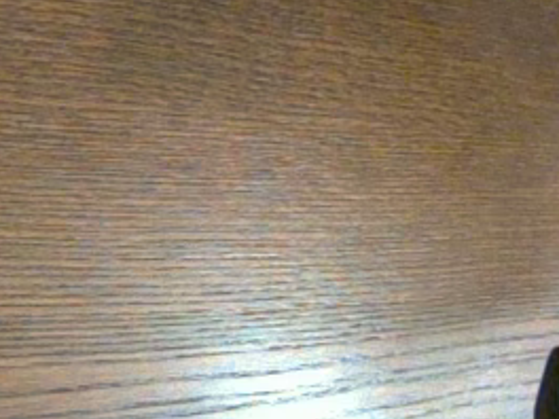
Q1. Farther one, the surface at (x=229, y=15) or the surface at (x=375, y=401)?
A1. the surface at (x=375, y=401)

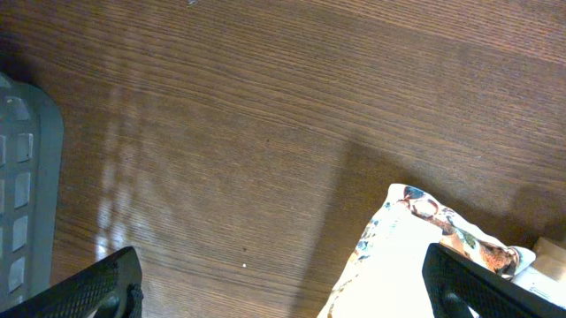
Q2. Farther one, the surface at (x=511, y=173) or the surface at (x=77, y=302)?
A2. the surface at (x=511, y=173)

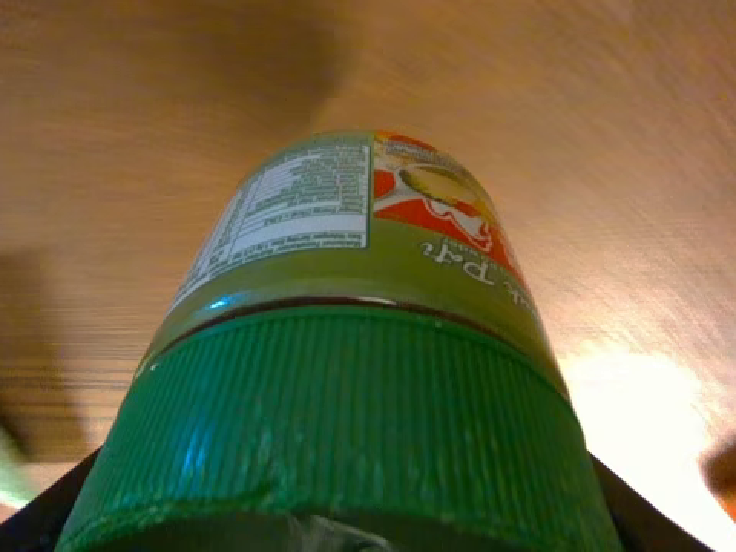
Q3. Farther one, the surface at (x=246, y=85) or the surface at (x=431, y=269)?
A3. the surface at (x=246, y=85)

